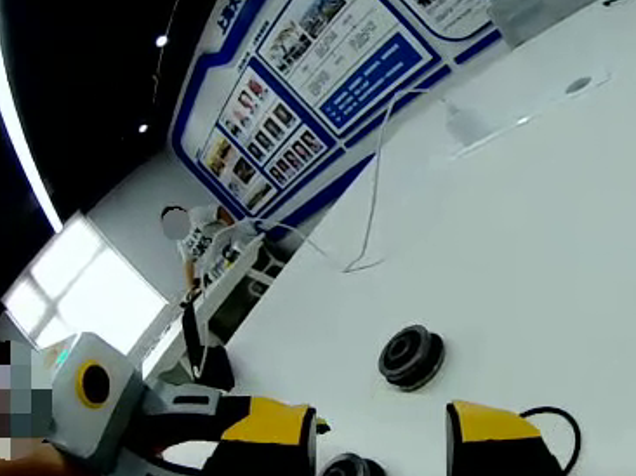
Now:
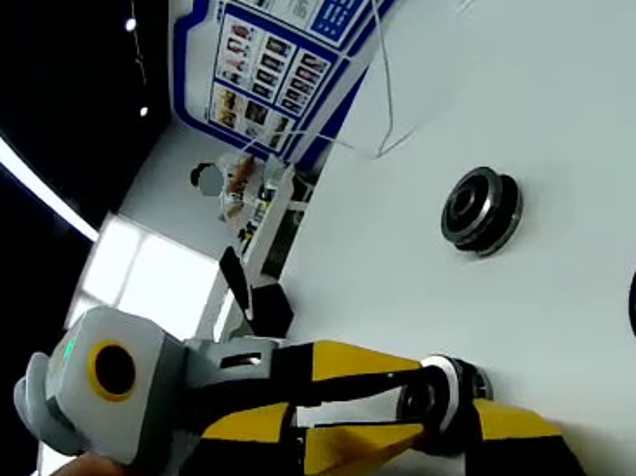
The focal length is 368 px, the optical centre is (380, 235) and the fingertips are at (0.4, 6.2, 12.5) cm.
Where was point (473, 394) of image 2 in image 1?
out of view
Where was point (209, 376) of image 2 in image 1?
[162, 407]
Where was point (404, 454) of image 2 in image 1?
out of view
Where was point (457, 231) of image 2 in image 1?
[390, 369]
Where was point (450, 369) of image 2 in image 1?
[360, 465]
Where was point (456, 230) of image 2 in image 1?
[389, 368]
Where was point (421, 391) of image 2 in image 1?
[335, 474]
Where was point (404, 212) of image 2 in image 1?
[351, 335]
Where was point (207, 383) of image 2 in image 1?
[160, 412]
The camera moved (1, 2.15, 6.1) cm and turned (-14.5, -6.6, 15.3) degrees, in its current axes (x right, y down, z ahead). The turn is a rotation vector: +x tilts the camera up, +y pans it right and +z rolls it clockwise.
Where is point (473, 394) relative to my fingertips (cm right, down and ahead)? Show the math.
Same point in image 1: out of view, so can't triangulate
Depth by eye ≈ 12.5 cm
Right of the camera ≈ 3.5 cm
Down from the camera ≈ 5.9 cm
From the fingertips = (right, down, depth) - fingertips = (3.5, 5.9, 12.5) - (0.4, 6.2, 12.5) = (3.1, -0.3, 0.0) cm
If I closed now, would that point be between the fingertips? maybe
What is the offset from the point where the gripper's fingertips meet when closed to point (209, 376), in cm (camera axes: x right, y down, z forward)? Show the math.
Same point in image 1: (162, 407)
Lens distortion: too large to triangulate
Depth by eye ≈ 15.9 cm
Right of the camera ≈ -8.5 cm
Down from the camera ≈ 7.0 cm
From the fingertips = (right, down, depth) - fingertips = (-8.5, 7.0, 15.9) - (0.4, 6.2, 12.5) = (-8.9, 0.8, 3.4) cm
If I closed now, would that point be between the fingertips? no
